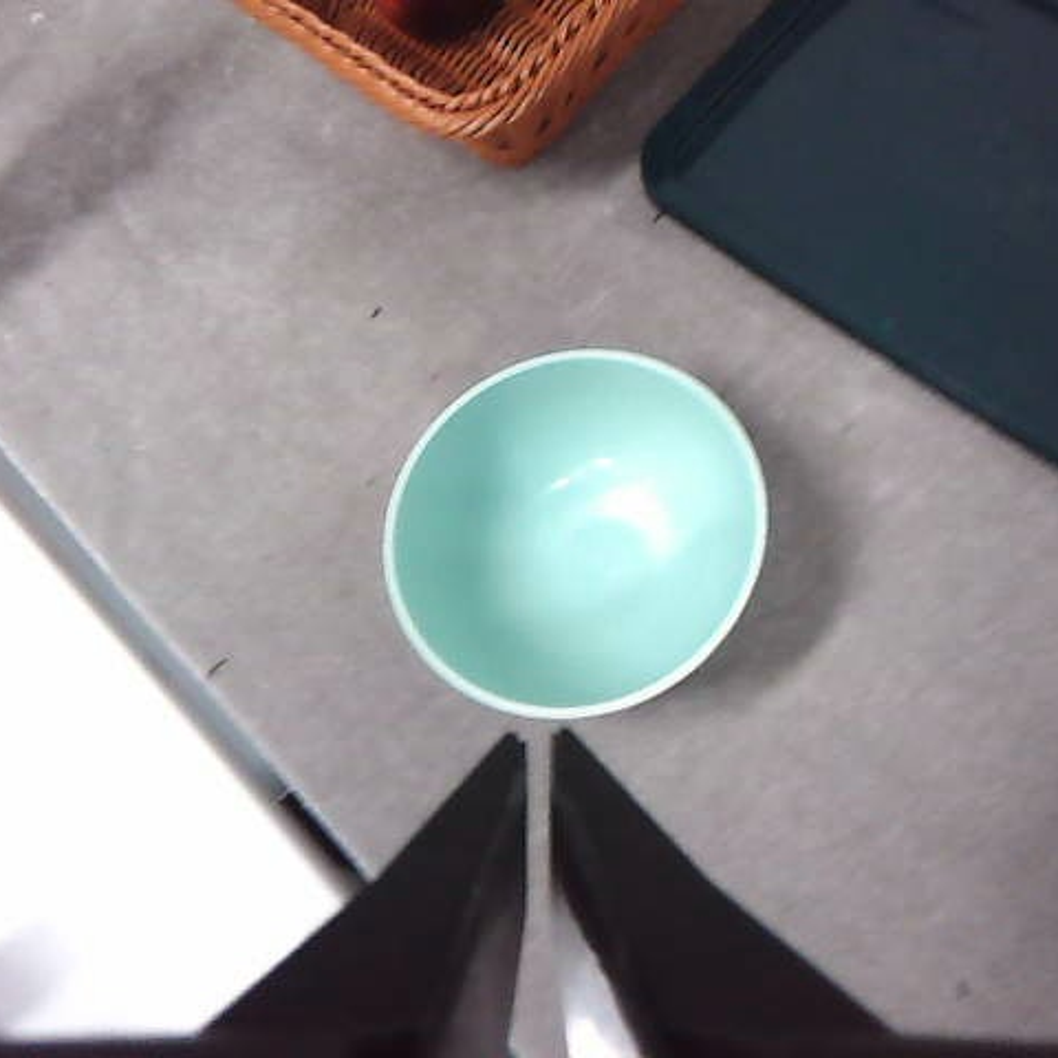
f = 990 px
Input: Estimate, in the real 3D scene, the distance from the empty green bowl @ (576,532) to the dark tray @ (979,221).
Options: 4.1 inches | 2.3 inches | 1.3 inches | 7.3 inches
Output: 7.3 inches
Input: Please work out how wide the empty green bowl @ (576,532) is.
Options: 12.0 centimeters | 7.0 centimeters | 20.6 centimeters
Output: 12.0 centimeters
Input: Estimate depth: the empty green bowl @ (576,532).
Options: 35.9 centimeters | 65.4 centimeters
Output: 35.9 centimeters
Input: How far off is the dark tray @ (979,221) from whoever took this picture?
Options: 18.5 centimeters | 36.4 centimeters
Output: 36.4 centimeters
